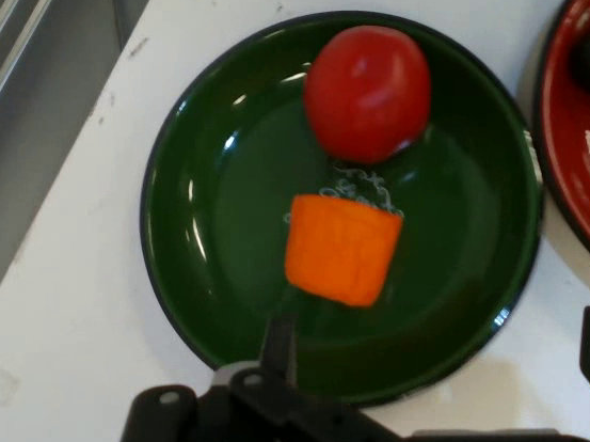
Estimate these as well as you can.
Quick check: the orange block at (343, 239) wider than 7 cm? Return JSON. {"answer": false}
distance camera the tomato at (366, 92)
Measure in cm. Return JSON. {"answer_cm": 33.4}
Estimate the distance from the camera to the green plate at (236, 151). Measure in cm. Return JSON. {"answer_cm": 40.6}
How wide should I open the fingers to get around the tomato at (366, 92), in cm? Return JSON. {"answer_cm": 6.7}
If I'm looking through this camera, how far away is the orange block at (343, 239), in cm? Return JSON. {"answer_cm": 32.1}
